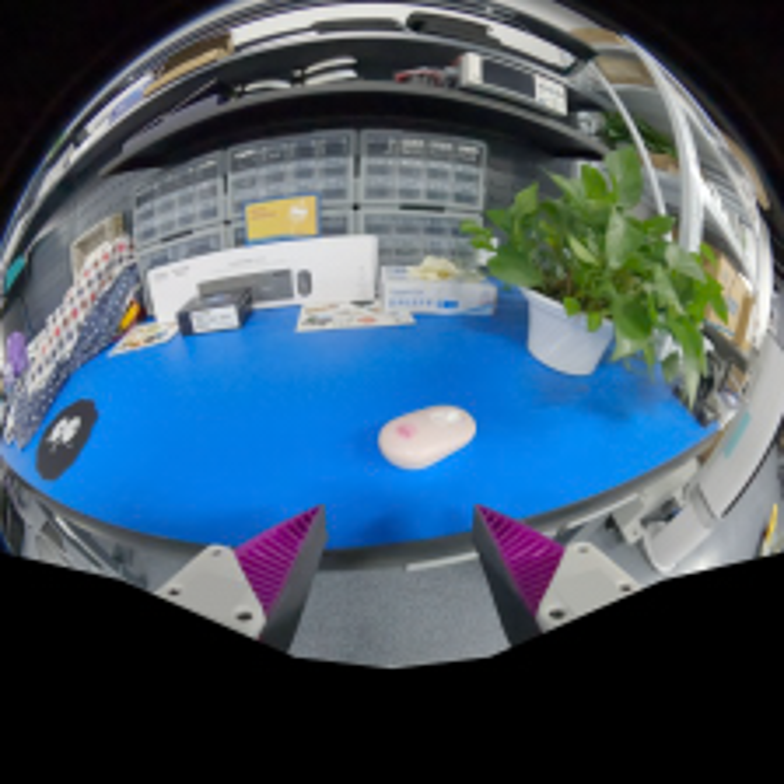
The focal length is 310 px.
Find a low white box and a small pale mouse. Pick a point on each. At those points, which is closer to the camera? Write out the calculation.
Low white box: at (400, 288), depth ≈ 54.2 cm
Small pale mouse: at (425, 435), depth ≈ 26.8 cm
Depths: 26.8 < 54.2
Closer: small pale mouse
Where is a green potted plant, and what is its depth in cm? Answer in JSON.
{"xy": [589, 271], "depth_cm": 29.1}
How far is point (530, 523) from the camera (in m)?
0.232
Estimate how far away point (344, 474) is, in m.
0.267
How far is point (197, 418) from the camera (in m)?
0.317
